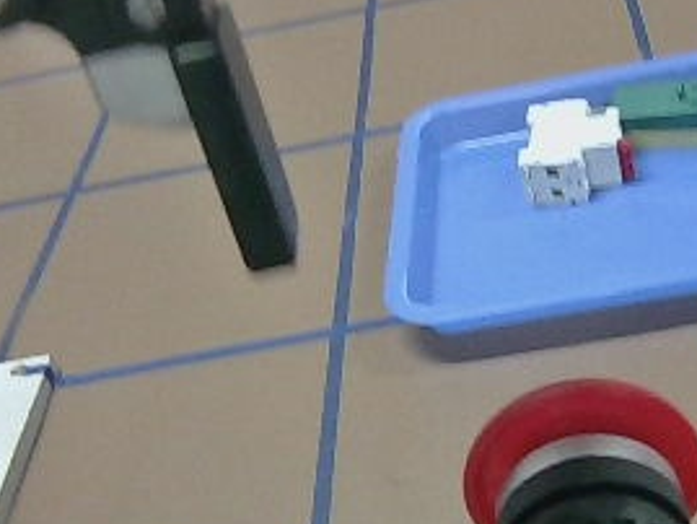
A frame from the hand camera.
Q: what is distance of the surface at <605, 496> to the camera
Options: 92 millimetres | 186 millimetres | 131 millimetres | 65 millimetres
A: 186 millimetres
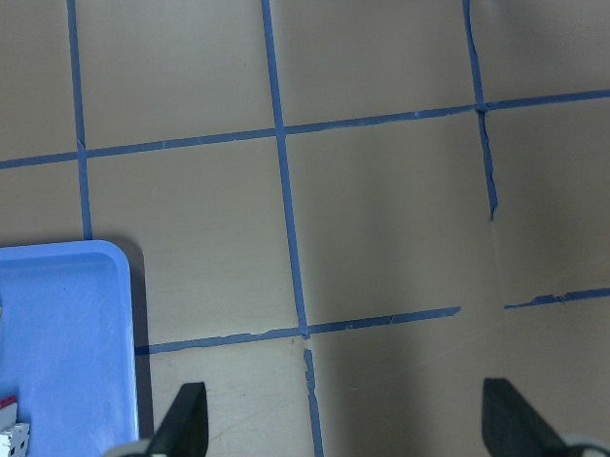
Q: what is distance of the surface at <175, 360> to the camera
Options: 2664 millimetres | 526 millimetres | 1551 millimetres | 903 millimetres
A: 526 millimetres
